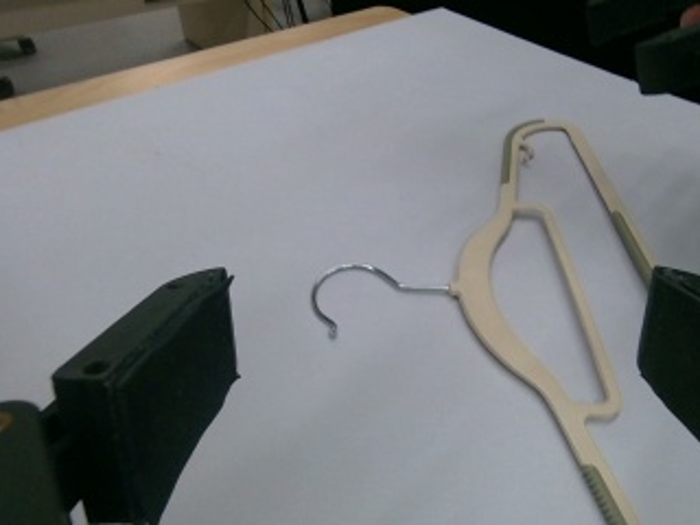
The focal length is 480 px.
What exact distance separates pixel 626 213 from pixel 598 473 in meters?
0.193

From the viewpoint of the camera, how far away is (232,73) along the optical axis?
18.06 inches

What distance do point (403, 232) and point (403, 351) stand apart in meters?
0.090

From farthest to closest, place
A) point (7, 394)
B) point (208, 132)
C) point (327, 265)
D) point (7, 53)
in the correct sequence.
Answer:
point (7, 53) → point (208, 132) → point (327, 265) → point (7, 394)

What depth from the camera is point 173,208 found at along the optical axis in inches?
12.47

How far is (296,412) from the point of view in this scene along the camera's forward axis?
0.217 m

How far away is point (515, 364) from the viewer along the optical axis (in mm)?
231

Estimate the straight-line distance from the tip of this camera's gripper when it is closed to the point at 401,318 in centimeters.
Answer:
14.5

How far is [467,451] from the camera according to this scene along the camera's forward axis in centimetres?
20.4

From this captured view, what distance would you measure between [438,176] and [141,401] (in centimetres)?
31.0

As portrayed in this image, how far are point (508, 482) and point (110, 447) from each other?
0.582 ft

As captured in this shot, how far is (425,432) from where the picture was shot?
21.1 centimetres

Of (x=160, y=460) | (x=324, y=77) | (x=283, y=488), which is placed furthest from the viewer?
(x=324, y=77)

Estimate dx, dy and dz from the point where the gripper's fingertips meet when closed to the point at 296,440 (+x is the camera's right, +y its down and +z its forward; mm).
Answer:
(-42, 70, 95)

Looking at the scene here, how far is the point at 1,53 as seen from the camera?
5.920 ft

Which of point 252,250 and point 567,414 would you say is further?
point 252,250

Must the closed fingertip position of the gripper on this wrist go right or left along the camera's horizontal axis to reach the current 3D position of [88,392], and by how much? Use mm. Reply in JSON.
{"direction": "left", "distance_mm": 51}

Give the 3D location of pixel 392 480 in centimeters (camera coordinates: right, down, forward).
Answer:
(1.8, 9.0, 19.5)

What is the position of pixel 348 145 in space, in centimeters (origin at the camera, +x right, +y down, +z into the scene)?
(0.0, -9.2, 37.6)

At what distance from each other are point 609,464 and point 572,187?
21.2cm

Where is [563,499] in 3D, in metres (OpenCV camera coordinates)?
(0.088, 0.098, 0.189)

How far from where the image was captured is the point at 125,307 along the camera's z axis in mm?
259

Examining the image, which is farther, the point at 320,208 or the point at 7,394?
the point at 320,208

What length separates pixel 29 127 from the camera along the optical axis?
380 mm

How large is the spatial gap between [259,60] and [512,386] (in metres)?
0.403

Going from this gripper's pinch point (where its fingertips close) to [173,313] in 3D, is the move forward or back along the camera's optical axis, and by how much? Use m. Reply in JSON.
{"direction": "back", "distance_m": 0.034}

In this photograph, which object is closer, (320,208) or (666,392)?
(666,392)
